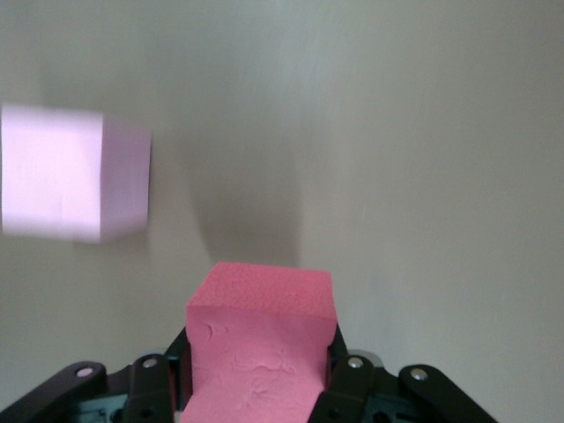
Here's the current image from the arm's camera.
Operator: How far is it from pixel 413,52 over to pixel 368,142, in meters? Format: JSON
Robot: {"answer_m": 0.07}
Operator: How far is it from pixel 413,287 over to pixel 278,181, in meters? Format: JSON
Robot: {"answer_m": 0.13}
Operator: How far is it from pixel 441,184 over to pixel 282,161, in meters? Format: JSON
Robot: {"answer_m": 0.11}
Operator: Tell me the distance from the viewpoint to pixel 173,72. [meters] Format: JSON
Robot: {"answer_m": 0.24}
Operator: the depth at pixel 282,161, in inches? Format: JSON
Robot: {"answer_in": 10}
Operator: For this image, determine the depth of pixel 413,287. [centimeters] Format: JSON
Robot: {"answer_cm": 25}
